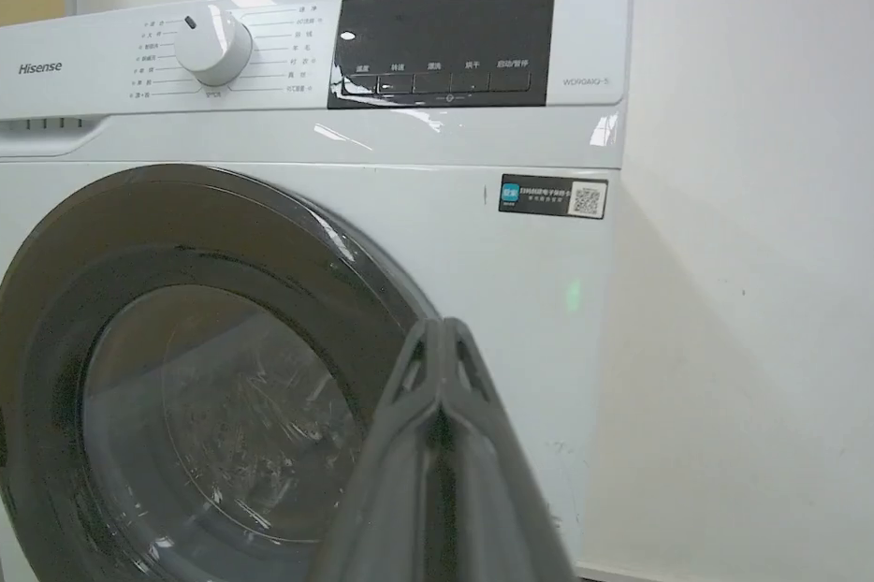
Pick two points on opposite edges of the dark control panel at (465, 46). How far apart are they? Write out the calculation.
Actual size ≈ 14.8 cm
Opposite edges: (335, 49), (550, 45)
Size in the image = √((550 − 335)² + (49 − 45)²) = 215 px
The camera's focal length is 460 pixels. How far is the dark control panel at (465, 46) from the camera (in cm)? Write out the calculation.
Distance = focal length × actual size ÷ size in the image = 460 × 14.8 ÷ 215 = 31.7 cm
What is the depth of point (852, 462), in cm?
71.6
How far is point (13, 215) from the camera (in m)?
0.410
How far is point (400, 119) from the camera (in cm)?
31.1
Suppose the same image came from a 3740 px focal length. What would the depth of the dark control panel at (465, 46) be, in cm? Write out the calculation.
Distance = focal length × actual size ÷ size in the image = 3740 × 14.8 ÷ 215 = 257.5 cm
